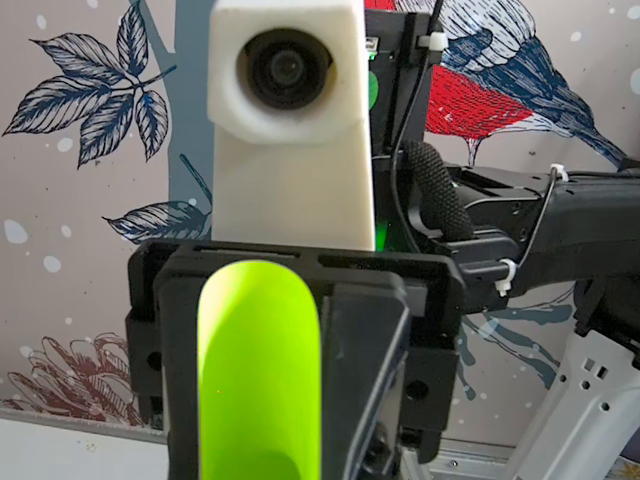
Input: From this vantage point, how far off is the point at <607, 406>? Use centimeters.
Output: 45.2
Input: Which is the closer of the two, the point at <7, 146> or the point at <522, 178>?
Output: point at <522, 178>
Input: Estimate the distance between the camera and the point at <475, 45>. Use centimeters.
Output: 66.4
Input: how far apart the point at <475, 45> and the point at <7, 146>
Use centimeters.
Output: 56.2
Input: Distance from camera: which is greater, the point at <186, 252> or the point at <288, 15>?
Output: point at <186, 252>
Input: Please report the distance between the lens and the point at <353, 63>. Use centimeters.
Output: 11.8
